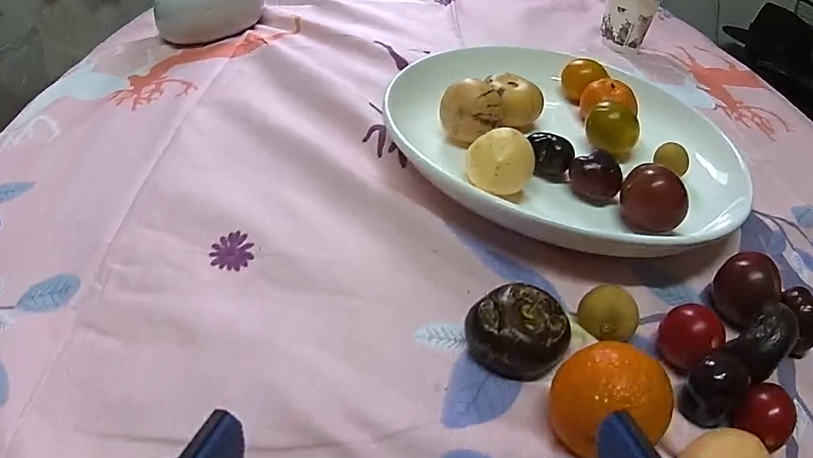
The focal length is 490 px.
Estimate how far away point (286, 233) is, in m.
0.253
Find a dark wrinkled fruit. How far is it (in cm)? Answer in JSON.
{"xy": [518, 329], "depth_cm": 19.1}
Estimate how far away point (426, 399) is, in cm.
18.8
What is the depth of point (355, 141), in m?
0.316
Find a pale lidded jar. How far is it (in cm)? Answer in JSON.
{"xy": [209, 1], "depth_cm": 44.7}
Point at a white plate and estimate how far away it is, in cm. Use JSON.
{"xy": [720, 150], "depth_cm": 30.5}
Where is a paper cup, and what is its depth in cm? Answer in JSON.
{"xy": [630, 15], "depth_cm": 47.4}
